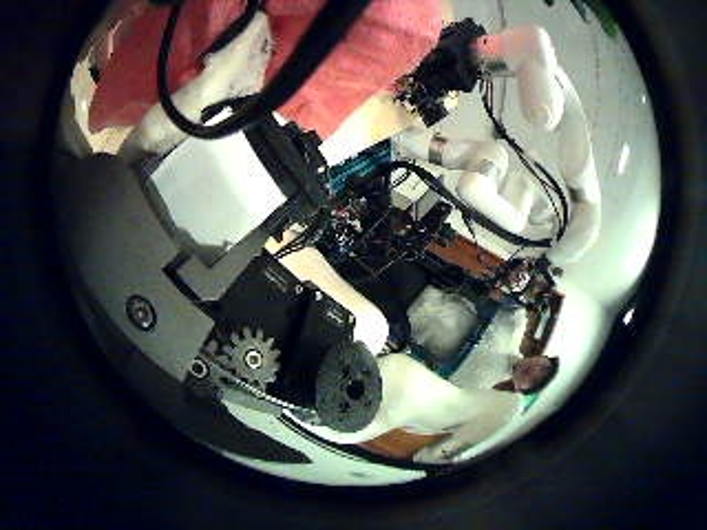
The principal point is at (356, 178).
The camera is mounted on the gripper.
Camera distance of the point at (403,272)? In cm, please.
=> 63.4 cm
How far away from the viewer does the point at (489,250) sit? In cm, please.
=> 114.5 cm
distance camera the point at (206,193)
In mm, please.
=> 206 mm
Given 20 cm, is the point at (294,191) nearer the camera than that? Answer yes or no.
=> yes
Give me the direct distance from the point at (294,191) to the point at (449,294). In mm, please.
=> 720 mm
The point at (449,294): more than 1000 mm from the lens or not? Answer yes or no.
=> no
